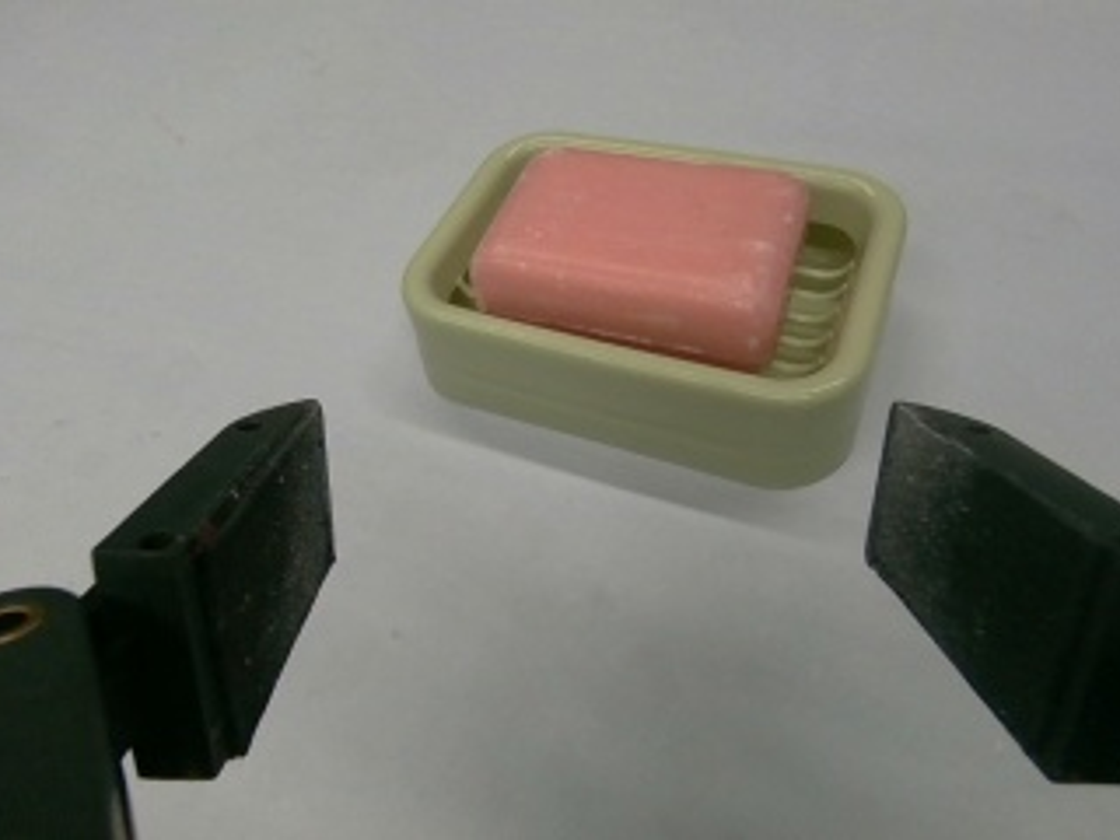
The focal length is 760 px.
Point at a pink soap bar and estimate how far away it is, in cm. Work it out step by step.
Pixel: (635, 253)
Edges: (499, 215), (790, 277)
Size in the image = √((790 - 499)² + (277 - 215)²) = 298 px
Real size ≈ 7.3 cm
Distance from the camera = focal length × real size / size in the image = 760 × 7.3 / 298 = 18.6 cm
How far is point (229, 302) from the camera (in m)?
0.260
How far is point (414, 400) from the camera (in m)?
0.222
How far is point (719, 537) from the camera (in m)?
0.183
